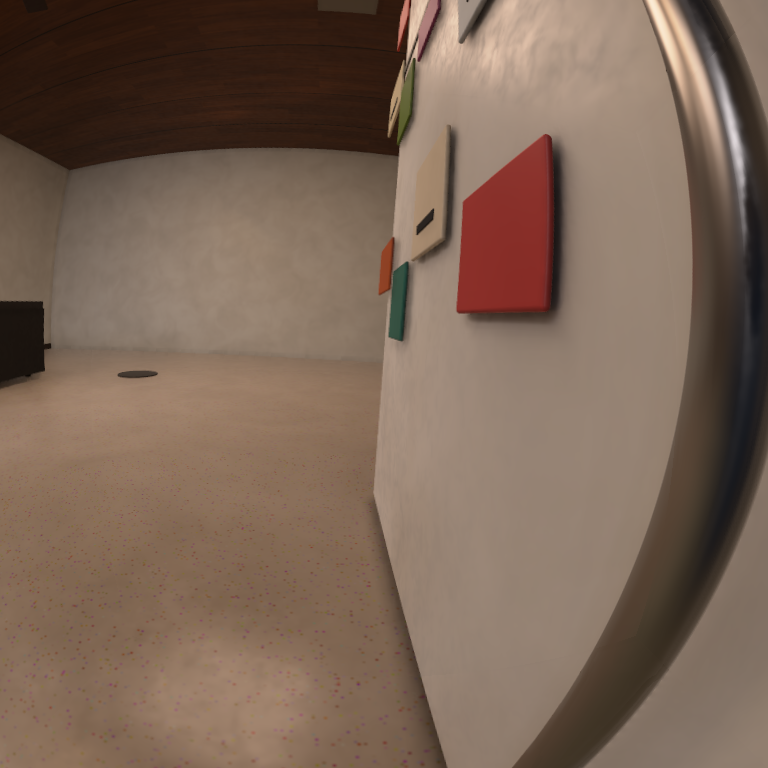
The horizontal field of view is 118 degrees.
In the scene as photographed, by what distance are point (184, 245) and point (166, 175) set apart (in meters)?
1.205

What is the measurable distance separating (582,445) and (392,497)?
632 millimetres

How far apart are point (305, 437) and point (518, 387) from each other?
1.481 m

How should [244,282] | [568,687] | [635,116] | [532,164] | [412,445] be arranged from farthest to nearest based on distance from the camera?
1. [244,282]
2. [412,445]
3. [532,164]
4. [568,687]
5. [635,116]

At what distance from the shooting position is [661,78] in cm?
10.1

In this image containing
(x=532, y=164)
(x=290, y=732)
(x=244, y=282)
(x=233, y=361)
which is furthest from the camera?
(x=244, y=282)

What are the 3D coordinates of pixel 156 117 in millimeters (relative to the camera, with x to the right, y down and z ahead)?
(-2748, -3219, 3094)

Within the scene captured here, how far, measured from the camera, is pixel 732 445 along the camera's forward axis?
0.043 meters

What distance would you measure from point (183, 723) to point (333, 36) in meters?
3.815

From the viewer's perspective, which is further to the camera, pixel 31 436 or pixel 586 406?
pixel 31 436

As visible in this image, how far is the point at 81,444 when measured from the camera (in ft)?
3.882

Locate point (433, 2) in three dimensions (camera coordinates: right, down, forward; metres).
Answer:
(0.103, -0.793, 0.479)

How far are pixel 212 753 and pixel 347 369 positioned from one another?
3.911 meters

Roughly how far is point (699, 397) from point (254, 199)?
543.8cm

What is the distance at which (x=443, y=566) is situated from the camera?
1.351 feet

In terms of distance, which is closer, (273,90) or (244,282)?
(273,90)

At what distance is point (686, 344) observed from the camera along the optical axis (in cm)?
12.0

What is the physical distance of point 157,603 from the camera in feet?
1.757

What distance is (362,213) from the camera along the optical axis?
472.7 cm

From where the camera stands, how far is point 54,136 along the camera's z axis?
275.1 centimetres

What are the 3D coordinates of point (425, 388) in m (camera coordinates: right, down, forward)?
(0.062, 0.007, 0.559)

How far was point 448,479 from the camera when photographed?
1.395 feet

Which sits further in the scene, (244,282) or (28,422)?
(244,282)
